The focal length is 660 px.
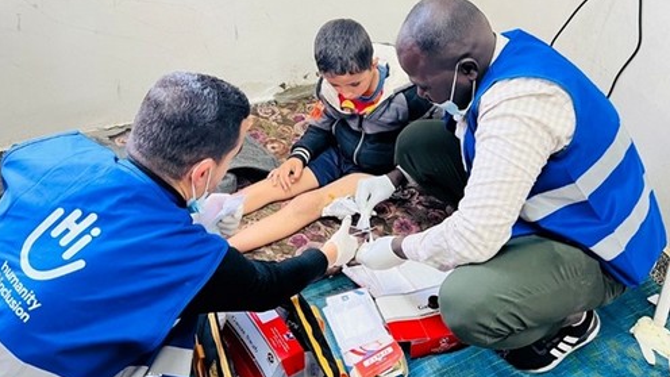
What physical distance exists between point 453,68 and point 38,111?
1553 mm

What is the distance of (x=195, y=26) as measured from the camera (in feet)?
7.58

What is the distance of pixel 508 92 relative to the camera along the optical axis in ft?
4.13

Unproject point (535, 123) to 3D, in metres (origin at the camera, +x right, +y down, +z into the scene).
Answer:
(0.39, -0.13, 1.24)

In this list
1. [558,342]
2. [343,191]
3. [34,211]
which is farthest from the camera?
[343,191]

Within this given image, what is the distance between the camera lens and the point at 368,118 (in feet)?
6.30

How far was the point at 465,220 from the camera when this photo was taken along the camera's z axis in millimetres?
1324

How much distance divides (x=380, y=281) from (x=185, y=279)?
2.48 ft

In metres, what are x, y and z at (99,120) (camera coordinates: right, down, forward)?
(-0.84, -0.24, 2.38)

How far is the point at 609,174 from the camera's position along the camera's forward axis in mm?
1382

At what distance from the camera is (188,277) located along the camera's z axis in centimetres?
107

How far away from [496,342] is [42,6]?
1683mm

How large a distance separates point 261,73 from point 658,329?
1624 millimetres

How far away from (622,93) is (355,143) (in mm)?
820

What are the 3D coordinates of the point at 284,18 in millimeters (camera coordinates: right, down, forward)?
(-186, -628, 2420)

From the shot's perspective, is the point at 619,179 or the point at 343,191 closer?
the point at 619,179

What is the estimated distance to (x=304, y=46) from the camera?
2521 mm

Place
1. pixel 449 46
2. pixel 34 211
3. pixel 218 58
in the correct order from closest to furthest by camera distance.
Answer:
pixel 34 211
pixel 449 46
pixel 218 58

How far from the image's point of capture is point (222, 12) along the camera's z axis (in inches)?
91.3

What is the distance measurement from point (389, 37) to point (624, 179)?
1438mm

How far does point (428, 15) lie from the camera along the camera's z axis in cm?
130

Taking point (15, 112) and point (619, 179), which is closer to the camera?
point (619, 179)
